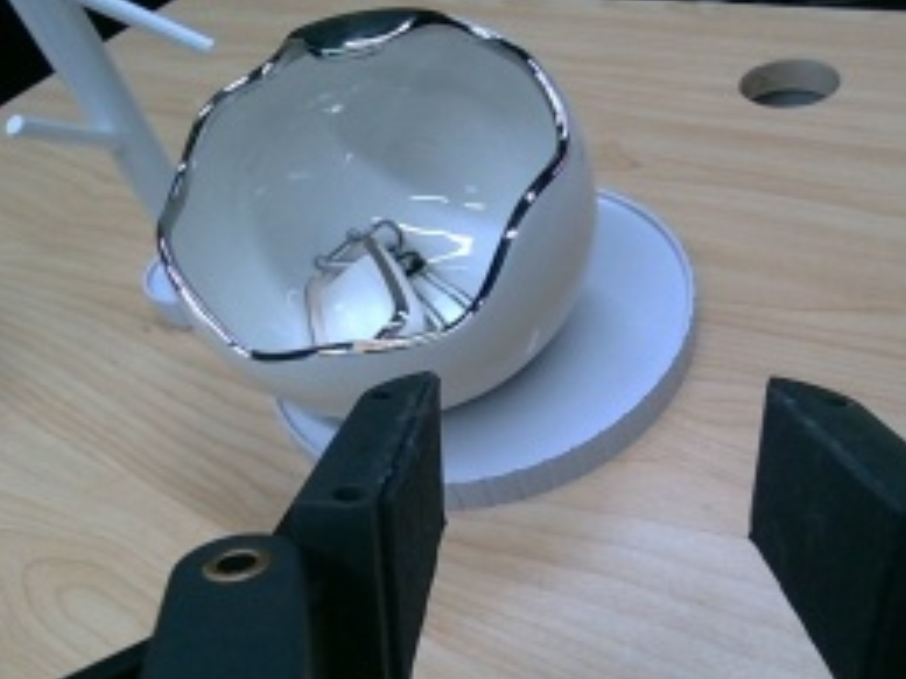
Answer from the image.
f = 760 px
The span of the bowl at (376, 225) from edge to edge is 124 mm.
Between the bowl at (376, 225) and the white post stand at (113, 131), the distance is 108 mm.
